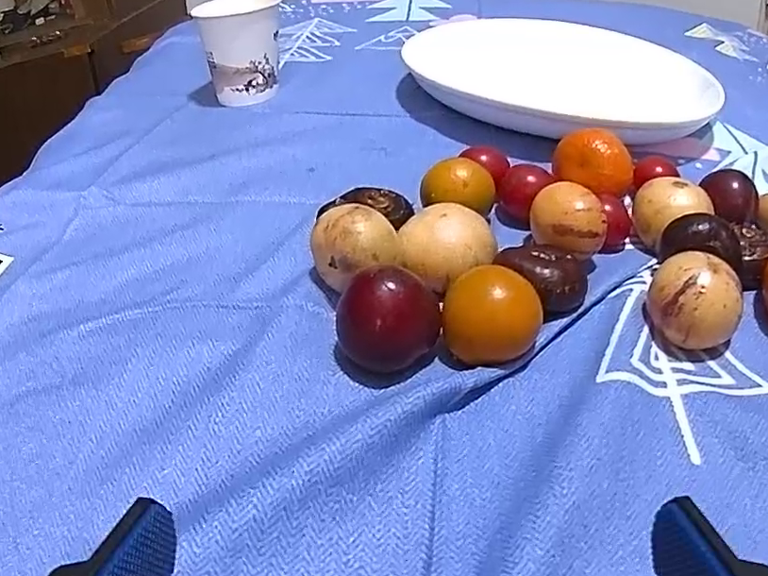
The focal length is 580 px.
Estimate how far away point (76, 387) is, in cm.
21.6
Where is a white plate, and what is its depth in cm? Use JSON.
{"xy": [533, 76], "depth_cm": 45.0}
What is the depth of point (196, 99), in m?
0.44
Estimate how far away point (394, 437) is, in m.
0.20
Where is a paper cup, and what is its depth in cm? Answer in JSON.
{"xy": [240, 25], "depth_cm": 37.4}
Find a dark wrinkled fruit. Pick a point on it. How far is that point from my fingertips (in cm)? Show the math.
Where the fingertips would meet: pixel (410, 494), depth ≈ 13.1 cm
Dark wrinkled fruit: pixel (559, 277), depth ≈ 23.6 cm
Ahead = object depth - fingertip depth = 23.6 - 13.1 = 10.5 cm
Right of the fingertips ≈ 6.2 cm
Down from the fingertips ≈ -6.2 cm
Distance = √(ahead² + right² + down²) = √(10.5² + 6.2² + (-6.2)²) = 13.7 cm
